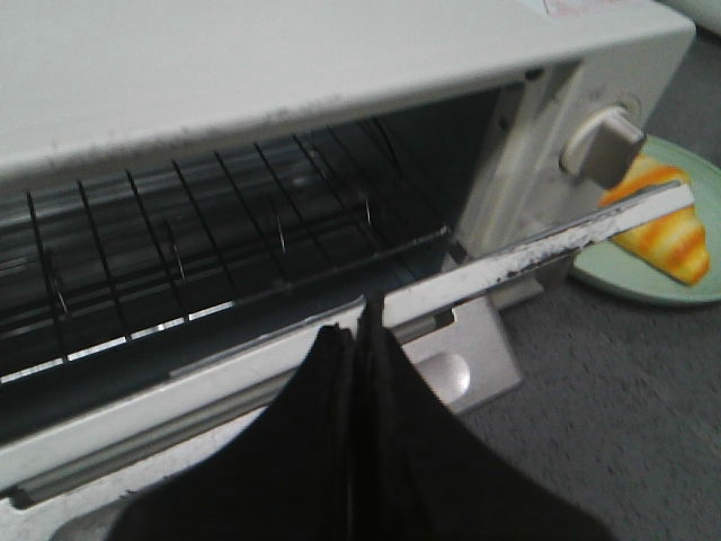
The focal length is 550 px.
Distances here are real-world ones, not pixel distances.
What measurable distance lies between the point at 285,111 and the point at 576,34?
11.5cm

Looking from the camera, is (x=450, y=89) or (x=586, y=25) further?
(x=586, y=25)

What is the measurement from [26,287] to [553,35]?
0.926 ft

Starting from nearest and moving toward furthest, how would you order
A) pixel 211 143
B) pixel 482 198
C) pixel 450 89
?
pixel 211 143 < pixel 450 89 < pixel 482 198

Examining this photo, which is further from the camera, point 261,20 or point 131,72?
point 261,20

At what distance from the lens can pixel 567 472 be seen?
29.4 cm

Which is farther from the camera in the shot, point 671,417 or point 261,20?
point 671,417

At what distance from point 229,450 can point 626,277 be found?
377 millimetres

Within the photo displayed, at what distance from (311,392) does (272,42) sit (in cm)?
12.3

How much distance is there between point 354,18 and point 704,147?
1.528ft

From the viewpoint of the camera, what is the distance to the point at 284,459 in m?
0.068

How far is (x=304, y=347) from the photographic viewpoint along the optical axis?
0.152 meters

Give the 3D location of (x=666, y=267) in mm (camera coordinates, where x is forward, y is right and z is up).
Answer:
(393, 215, -16)

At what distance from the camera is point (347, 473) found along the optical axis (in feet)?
0.283

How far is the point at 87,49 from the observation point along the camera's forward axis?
160 mm

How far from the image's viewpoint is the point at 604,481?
0.961 feet

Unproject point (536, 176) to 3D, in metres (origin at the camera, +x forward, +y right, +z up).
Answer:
(0.243, 0.077, 0.030)

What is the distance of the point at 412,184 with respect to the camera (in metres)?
0.311

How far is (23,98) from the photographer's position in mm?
140

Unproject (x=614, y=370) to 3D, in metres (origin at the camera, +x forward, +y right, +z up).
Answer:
(0.342, 0.156, -0.077)

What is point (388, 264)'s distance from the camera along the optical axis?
335 millimetres

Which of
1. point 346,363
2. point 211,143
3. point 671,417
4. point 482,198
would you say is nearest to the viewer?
point 346,363
